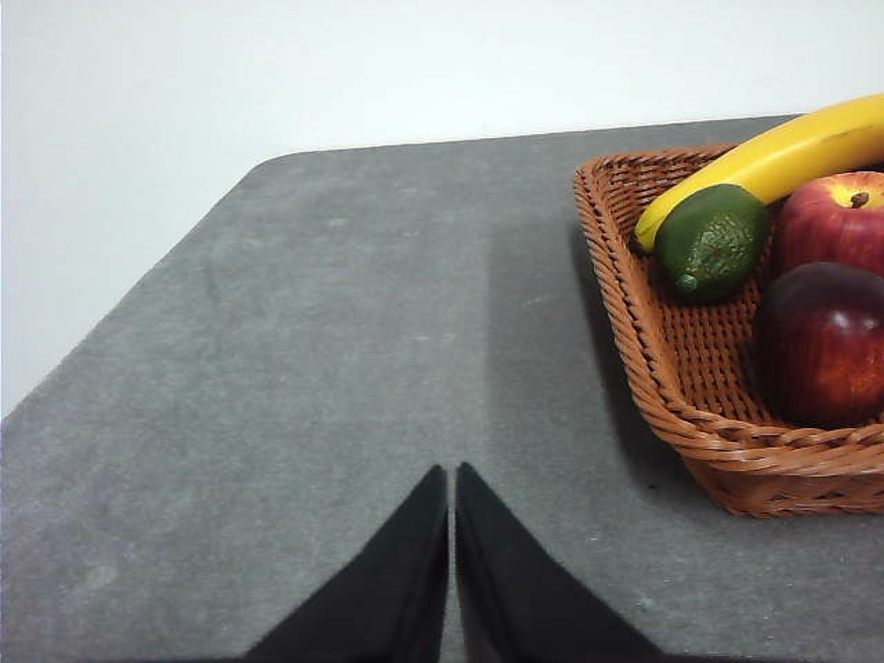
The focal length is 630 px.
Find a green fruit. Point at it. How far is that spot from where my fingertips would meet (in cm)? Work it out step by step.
Where the fingertips would meet: pixel (457, 482), depth ≈ 12.3 cm
Green fruit: pixel (710, 238), depth ≈ 33.1 cm
Ahead = object depth − fingertip depth = 33.1 − 12.3 = 20.8 cm
Right of the fingertips ≈ 13.5 cm
Down from the fingertips ≈ -7.9 cm
Distance = √(ahead² + right² + down²) = √(20.8² + 13.5² + (-7.9)²) = 26.0 cm
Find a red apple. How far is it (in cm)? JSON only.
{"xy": [834, 220], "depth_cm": 29.9}
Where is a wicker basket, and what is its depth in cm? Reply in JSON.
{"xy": [678, 395], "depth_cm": 22.1}
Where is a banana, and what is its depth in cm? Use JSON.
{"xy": [772, 158], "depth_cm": 38.1}
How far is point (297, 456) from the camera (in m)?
0.30
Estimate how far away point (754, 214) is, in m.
0.34
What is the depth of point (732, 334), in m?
0.33
